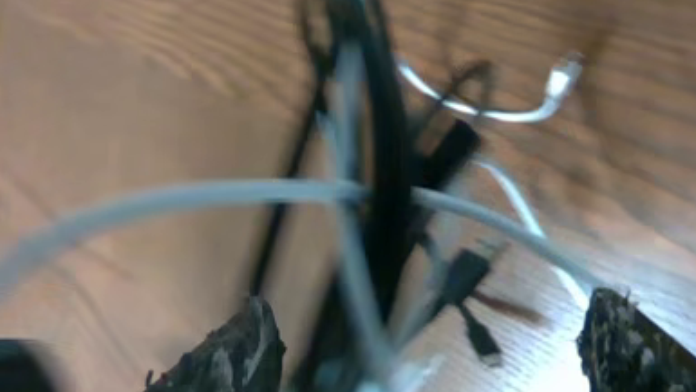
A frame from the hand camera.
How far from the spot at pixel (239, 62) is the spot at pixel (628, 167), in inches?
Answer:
Approx. 11.2 inches
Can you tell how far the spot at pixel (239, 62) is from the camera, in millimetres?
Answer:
Approx. 427 millimetres
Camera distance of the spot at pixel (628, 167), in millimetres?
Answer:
Approx. 239 millimetres
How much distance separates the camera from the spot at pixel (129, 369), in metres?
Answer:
Approx. 0.544 metres
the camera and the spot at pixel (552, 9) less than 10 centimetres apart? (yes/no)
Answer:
No
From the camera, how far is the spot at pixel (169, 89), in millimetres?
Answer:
Approx. 493 millimetres
